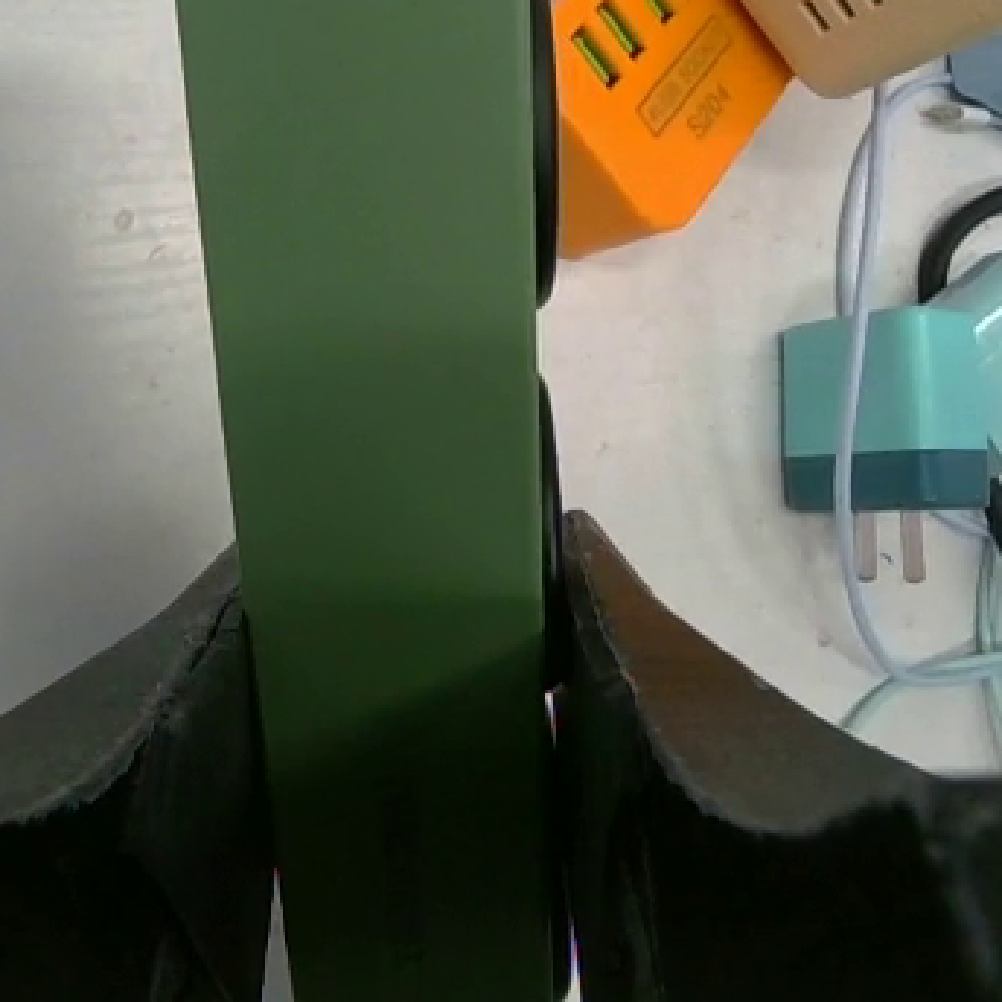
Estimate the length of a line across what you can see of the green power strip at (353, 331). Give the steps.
True span ≈ 2.7 cm
Edge pixels: (216, 335), (533, 327)
Apparent span = sqrt((533 - 216)^2 + (335 - 327)^2) = 317 px
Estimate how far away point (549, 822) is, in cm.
11.2
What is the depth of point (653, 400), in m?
0.252
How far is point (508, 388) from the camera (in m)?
0.099
